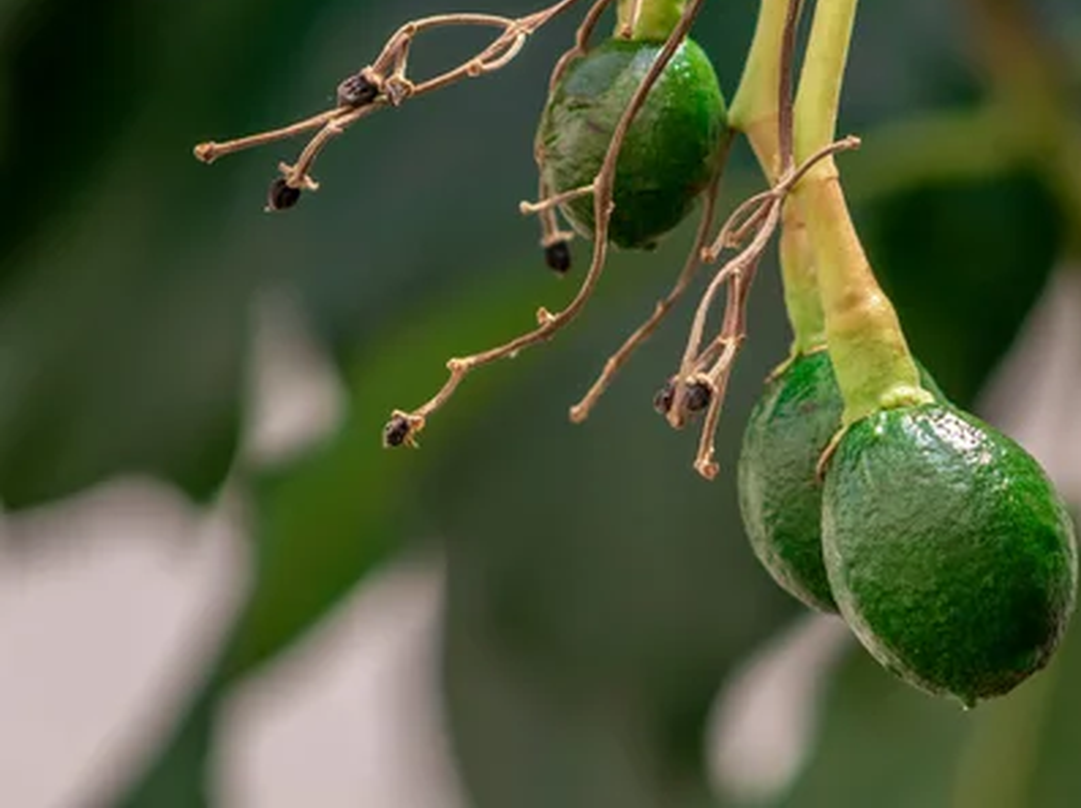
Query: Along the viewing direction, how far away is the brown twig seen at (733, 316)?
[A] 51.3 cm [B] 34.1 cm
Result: [A]
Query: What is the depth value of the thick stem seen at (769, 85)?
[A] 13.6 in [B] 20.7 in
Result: [B]
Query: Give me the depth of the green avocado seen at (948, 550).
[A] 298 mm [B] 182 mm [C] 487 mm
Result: [C]
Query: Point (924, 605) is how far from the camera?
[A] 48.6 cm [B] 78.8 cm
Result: [A]
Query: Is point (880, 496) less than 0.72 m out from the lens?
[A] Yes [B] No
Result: [A]
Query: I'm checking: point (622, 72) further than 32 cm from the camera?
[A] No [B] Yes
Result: [B]
